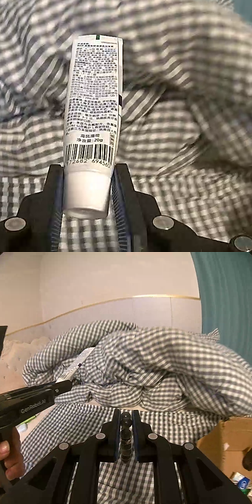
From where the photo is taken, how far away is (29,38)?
0.330 m

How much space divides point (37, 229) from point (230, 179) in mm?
485

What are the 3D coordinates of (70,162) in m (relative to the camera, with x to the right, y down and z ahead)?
(-0.024, 0.016, 0.115)

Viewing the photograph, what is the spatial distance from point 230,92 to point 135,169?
22.1cm

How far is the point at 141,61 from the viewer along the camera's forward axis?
1.197ft

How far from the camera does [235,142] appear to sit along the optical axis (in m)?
0.429

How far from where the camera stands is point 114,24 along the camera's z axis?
1.115 ft

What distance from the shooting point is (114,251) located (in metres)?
0.374

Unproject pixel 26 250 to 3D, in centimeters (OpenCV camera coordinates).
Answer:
(-2.9, 3.9, 7.3)

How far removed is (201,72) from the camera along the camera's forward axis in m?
0.386

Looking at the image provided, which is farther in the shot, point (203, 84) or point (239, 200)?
point (239, 200)

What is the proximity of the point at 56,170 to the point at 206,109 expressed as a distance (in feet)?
1.226

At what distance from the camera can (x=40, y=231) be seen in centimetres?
8.0

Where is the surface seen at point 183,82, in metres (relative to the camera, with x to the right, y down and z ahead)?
(0.090, -0.065, 0.409)

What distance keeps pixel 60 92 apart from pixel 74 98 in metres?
0.263

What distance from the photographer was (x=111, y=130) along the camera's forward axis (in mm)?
129

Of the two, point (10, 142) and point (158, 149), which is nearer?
point (10, 142)

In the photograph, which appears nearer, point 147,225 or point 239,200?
point 147,225

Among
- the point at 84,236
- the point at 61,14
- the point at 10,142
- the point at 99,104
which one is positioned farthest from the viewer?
the point at 10,142

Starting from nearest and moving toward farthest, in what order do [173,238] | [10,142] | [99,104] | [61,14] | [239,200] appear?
[173,238]
[99,104]
[61,14]
[10,142]
[239,200]

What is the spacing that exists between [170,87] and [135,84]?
3.19 inches

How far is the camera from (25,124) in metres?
0.448
